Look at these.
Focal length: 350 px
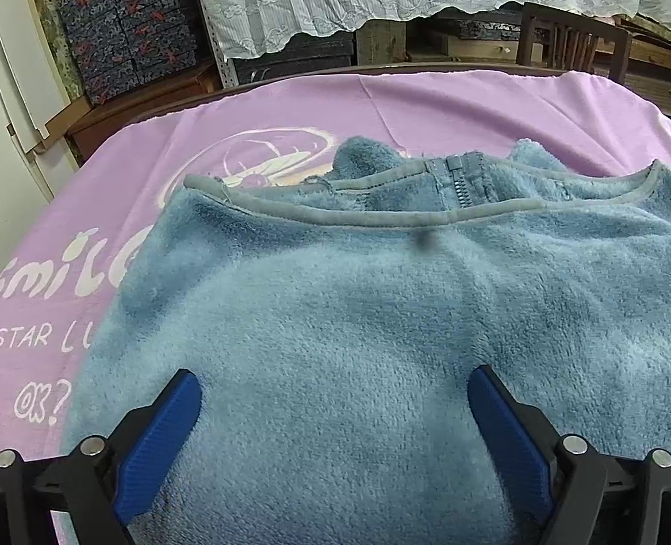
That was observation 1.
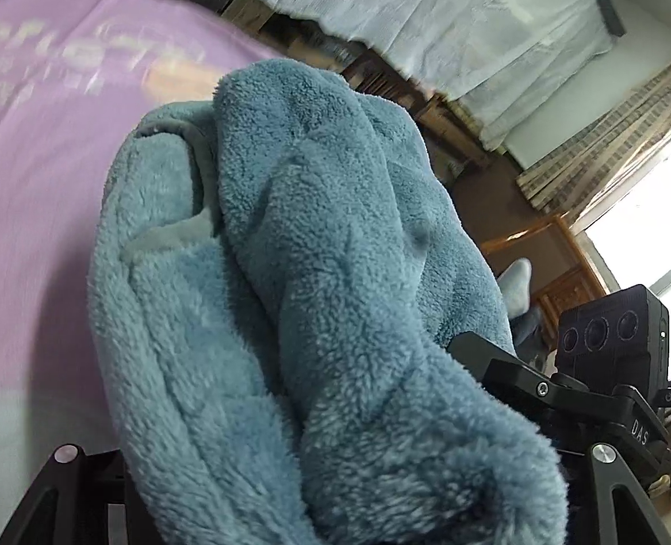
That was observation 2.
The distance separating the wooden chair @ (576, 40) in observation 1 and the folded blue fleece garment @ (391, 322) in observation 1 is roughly 97.7 cm.
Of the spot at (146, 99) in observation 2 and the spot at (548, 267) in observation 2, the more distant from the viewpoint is the spot at (548, 267) in observation 2.
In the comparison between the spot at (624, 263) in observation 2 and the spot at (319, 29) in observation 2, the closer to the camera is the spot at (319, 29) in observation 2.
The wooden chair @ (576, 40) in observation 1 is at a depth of 59.6 cm.
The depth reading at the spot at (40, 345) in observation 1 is 18.0 cm.
